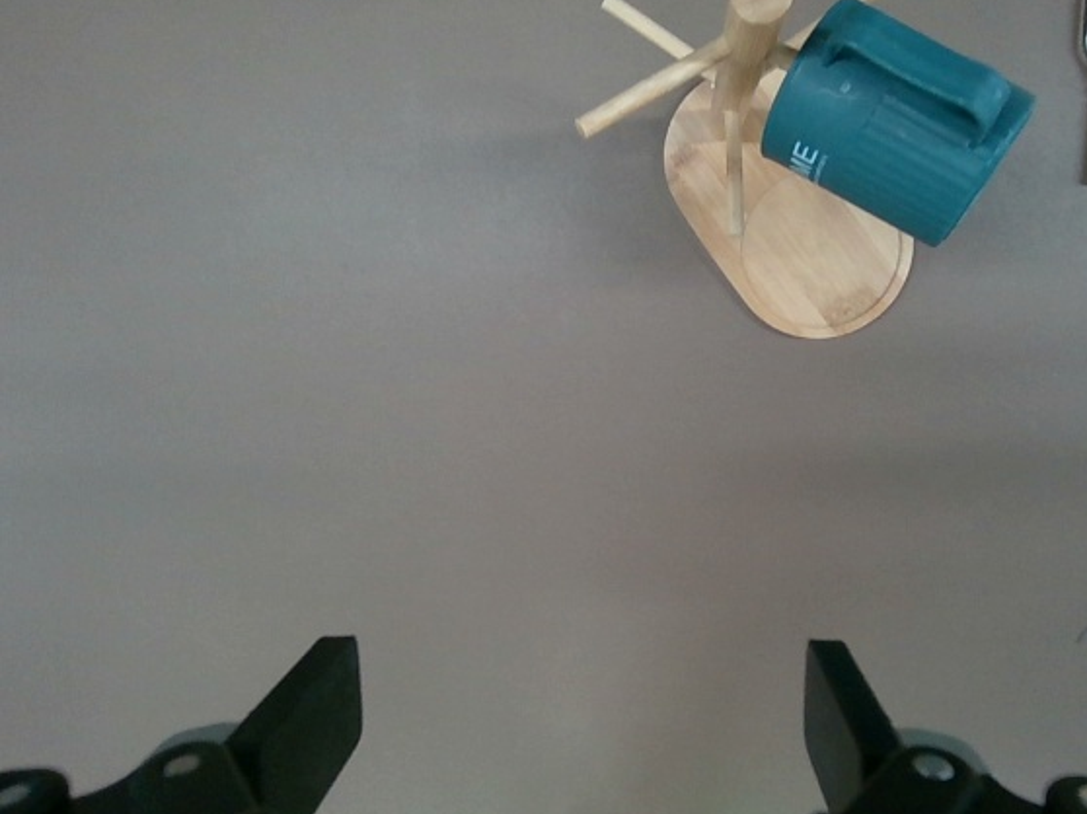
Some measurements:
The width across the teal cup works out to 9 cm.
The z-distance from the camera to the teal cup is 31 cm.
